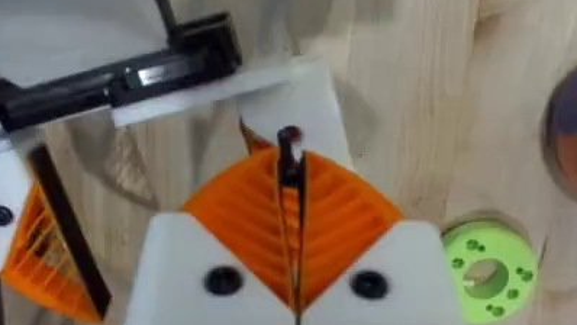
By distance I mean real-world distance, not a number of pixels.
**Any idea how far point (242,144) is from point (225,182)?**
23.2 centimeters

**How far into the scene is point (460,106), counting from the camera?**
40.9 centimeters

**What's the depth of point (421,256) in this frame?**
15.1 centimeters

